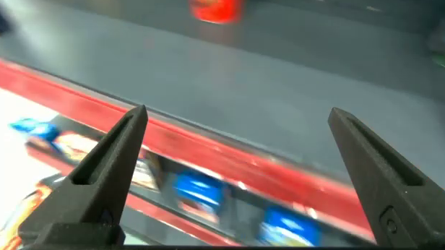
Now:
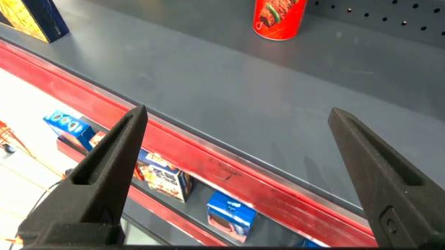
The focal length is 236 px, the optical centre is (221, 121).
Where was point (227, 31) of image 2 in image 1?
[173, 19]
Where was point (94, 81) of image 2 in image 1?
[45, 70]
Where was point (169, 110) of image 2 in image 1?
[116, 89]
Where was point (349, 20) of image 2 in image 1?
[284, 2]
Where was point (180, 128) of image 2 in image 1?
[127, 103]
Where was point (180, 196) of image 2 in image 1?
[151, 185]
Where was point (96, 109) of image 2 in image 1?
[50, 96]
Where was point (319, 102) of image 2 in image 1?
[254, 72]
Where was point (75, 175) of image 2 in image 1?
on the gripper
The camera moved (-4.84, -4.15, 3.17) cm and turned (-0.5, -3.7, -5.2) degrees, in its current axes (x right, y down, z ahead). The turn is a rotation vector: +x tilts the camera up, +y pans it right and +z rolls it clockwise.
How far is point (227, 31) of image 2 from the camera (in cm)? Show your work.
Match in image 1: (173, 19)
Lens distortion: small
Without the rotation = (173, 19) rotated by (0.5, 3.7, 5.2) degrees = (198, 14)
Shift in x = 198 - 227 = -29 px
Pixels from centre = 198 - 221 = -23 px
Depth = (focal length * move right - pixels from centre * move ahead) / shift = (236 * (-4.84) - (-23) * 3.17) / (-29) = (-1142.24 - (-72.91)) / (-29) = -1069.33 / (-29) = 36.9 cm
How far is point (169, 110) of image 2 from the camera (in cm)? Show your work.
Match in image 1: (116, 89)
Lens distortion: small
Without the rotation = (116, 89) rotated by (0.5, 3.7, 5.2) degrees = (137, 79)
Shift in x = 137 - 169 = -32 px
Pixels from centre = 137 - 221 = -84 px
Depth = (focal length * move right - pixels from centre * move ahead) / shift = (236 * (-4.84) - (-84) * 3.17) / (-32) = (-1142.24 - (-266.28)) / (-32) = -875.96 / (-32) = 27.4 cm
